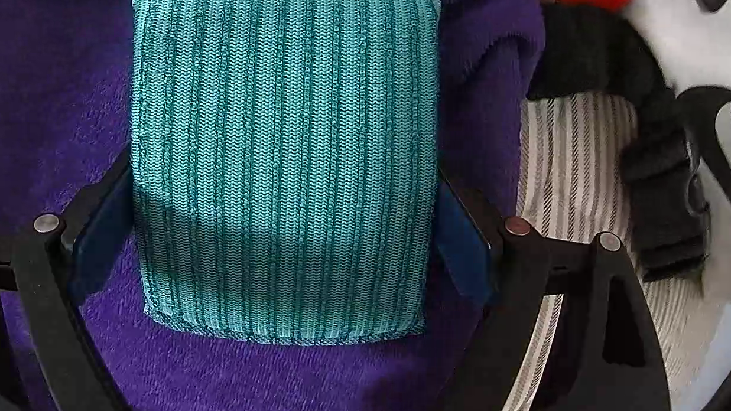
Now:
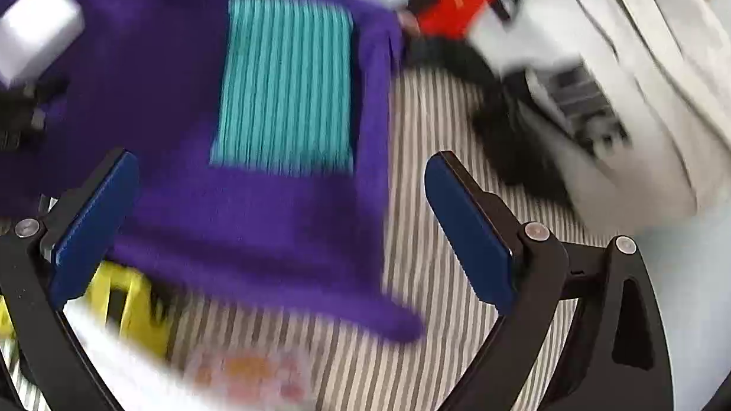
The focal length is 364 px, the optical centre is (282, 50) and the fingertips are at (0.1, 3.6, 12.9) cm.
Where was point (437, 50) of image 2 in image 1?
[583, 36]
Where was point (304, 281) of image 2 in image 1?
out of view
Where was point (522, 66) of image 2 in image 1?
[714, 86]
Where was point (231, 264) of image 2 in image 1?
out of view
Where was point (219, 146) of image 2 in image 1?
[158, 285]
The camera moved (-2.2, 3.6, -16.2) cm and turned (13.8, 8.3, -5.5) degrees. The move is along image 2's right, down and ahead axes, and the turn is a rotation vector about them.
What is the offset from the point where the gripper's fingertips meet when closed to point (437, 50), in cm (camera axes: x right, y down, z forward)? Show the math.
Same point in image 1: (583, 36)
Lens distortion: large, but it has little effect on this depth
Without the rotation = (583, 36) rotated by (-13.8, -8.3, 5.5) degrees = (506, 146)
Parallax in y = 146 − 50 = 96 px
Pixels from centre = 146 − 50 = 96 px
Depth = (focal length × move down − pixels from centre × move ahead) / parallax = (364 × 3.6 − 96 × (-16.2)) / 96 = (1310.4 − (-1555.2)) / 96 = 2865.6 / 96 = 29.8 cm
Right of the camera ≈ 13.6 cm
Down from the camera ≈ 0.0 cm
From the fingertips = (right, down, depth) − fingertips = (13.6, 0.0, 29.8) − (0.1, 3.6, 12.9) = (13.5, -3.6, 16.9) cm
Would the fingertips close on that exact spot? no
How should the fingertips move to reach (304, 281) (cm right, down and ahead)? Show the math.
Same point in image 1: out of view, so can't triangulate
Depth ≈ 16.6 cm
Right of the camera ≈ 1.2 cm
Down from the camera ≈ 12.4 cm
From the fingertips = (right, down, depth) − fingertips = (1.2, 12.4, 16.6) − (0.1, 3.6, 12.9) = (1.1, 8.8, 3.7) cm
Would the fingertips close on that exact spot? no
